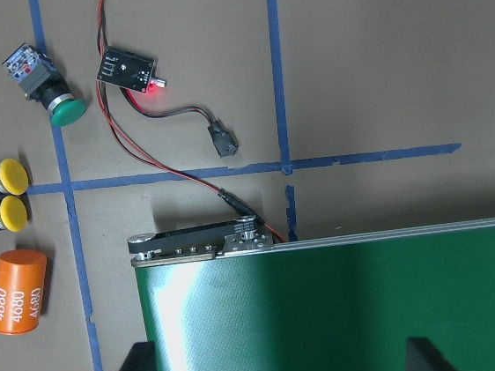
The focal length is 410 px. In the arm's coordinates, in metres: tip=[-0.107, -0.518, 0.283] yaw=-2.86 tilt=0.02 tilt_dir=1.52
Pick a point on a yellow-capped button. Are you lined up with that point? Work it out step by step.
Yellow-capped button: at (12, 176)
Spot straight below the gripper: (260, 223)
Gap right in the image ~ -0.256 m
Gap up in the image ~ 0.055 m
Image right, in the arm's axes = (cos(yaw), sin(yaw)) = (cos(-2.86), sin(-2.86)) = (-0.961, -0.278)
Image up, in the arm's axes = (-sin(yaw), cos(yaw)) = (0.278, -0.961)
Move = gap right * image right + gap up * image up = -0.256 * (-0.961, -0.278) + 0.055 * (0.278, -0.961) = (0.261, 0.018) m
New position = tip + move = (-0.107, -0.518) + (0.261, 0.018) = (0.154, -0.500) m
Length of the move = sqrt(0.261**2 + 0.018**2) = 0.262 m
Lined up (within 0.02 m)? 0.262 >= 0.02, so no
